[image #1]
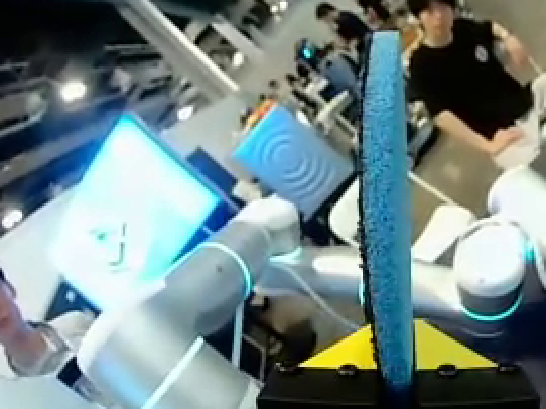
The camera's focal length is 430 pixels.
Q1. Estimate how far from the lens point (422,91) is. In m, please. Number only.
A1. 1.69

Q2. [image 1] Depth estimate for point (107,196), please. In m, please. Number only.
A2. 2.10

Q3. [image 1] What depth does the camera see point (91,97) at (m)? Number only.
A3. 6.20

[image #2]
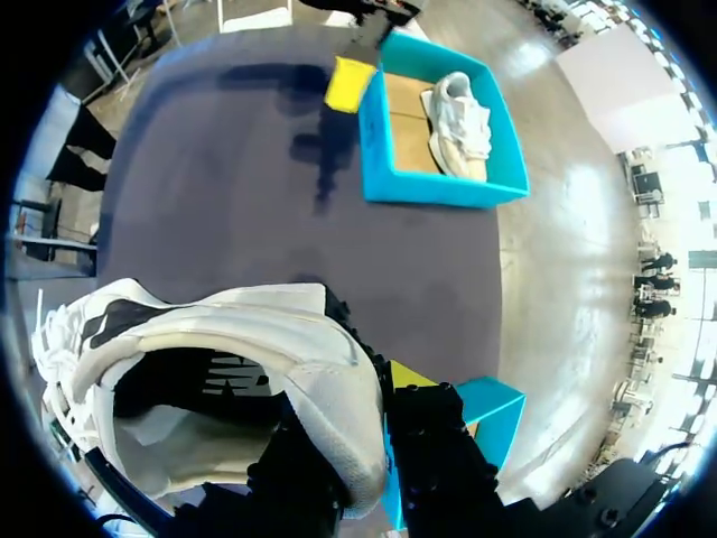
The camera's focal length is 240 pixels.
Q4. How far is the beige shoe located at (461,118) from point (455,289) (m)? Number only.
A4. 0.36

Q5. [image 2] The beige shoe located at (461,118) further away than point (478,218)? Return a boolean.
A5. False

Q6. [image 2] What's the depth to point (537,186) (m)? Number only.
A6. 1.68

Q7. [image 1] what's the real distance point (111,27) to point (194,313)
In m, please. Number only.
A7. 6.50

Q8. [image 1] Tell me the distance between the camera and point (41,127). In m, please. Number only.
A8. 5.33

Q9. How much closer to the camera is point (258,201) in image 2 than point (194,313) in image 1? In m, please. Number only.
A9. 0.10

